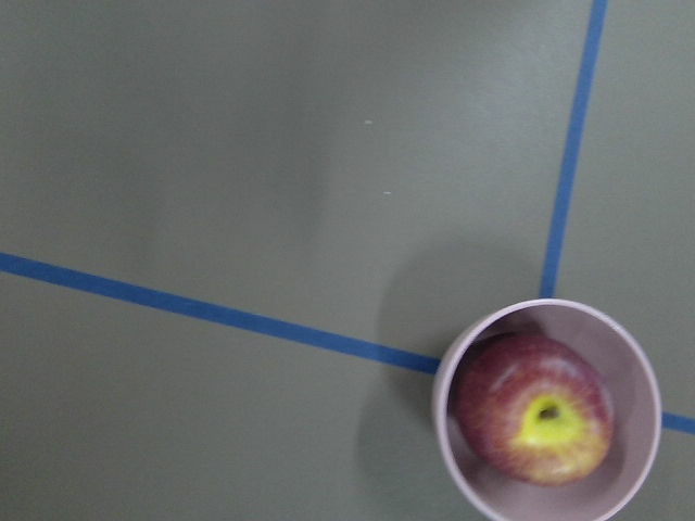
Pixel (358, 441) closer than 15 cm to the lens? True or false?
false
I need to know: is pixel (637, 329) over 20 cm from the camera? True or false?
true
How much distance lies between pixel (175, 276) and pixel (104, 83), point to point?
About 13 cm apart.
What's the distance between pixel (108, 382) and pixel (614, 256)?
That's roughly 33 cm.
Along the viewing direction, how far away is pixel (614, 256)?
It's 34 cm away.
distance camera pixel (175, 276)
30 cm from the camera.
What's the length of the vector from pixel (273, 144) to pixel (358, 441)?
approx 19 cm
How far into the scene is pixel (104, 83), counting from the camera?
It's 30 cm away.
